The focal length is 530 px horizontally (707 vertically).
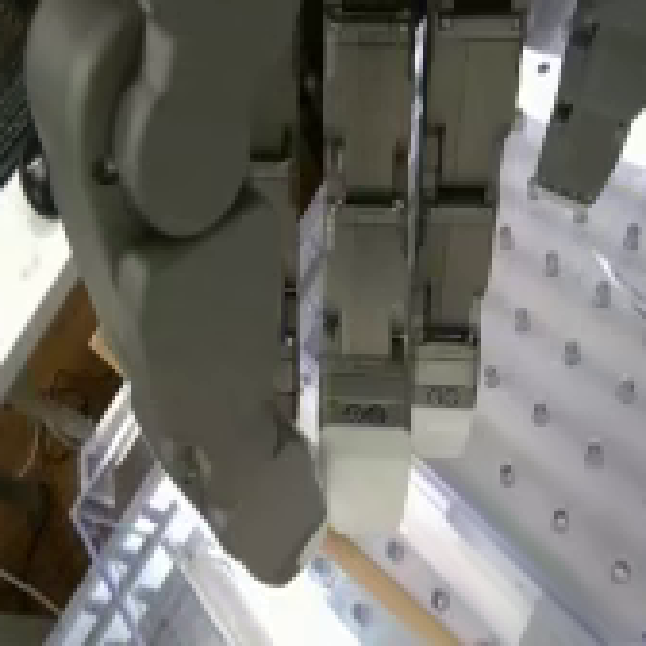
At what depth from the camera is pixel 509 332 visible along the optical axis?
0.246m

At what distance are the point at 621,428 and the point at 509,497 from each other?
0.050 m

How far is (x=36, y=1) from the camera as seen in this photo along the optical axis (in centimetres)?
72.9

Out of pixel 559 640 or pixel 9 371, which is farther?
pixel 9 371

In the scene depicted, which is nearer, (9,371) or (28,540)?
(9,371)

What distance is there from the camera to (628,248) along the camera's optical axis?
0.768 ft

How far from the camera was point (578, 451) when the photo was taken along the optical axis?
21.5cm

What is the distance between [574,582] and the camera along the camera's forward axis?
20.0cm

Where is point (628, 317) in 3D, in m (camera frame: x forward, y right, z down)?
(0.224, 0.133, -0.002)

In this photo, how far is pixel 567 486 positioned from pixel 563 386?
0.109ft

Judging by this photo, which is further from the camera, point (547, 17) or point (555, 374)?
point (547, 17)

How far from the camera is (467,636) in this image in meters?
0.208

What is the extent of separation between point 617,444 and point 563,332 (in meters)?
0.044

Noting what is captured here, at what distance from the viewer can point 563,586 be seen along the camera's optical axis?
201 millimetres

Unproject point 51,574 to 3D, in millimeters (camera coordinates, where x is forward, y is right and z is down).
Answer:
(1300, -666, 467)

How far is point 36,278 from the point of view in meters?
0.530

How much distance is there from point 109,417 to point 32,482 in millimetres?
1335
